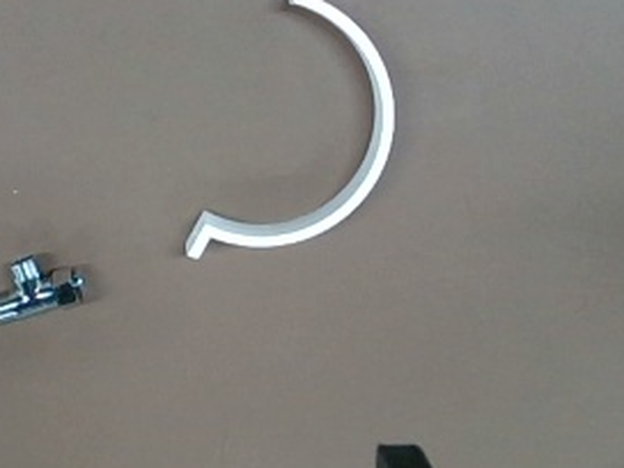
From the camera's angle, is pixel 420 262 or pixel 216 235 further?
pixel 420 262

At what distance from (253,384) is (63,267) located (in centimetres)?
14.6

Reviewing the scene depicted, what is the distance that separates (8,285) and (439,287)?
277 mm

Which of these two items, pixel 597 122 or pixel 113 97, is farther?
pixel 597 122

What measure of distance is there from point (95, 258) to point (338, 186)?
0.527 feet

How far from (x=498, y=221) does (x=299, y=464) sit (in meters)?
0.206

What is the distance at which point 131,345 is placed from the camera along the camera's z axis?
576 mm

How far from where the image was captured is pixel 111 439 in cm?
59.0

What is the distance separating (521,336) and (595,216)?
90mm

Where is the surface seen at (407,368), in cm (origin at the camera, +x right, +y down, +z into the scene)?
(5.9, 8.6, 60.8)

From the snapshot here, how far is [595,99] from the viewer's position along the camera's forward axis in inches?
22.89

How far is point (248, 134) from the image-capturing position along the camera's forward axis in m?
0.553

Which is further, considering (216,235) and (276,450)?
(276,450)

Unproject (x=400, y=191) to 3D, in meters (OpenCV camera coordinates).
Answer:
(0.054, -0.028, 0.577)

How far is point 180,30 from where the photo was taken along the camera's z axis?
20.90 inches

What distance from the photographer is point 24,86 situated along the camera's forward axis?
525 millimetres

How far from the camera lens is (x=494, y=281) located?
602 mm

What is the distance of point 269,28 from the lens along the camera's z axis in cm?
53.9

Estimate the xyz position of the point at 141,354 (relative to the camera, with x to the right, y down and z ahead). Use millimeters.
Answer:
(-111, 78, 578)

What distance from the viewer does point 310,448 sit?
0.612 meters

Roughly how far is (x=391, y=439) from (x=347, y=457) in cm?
3.1
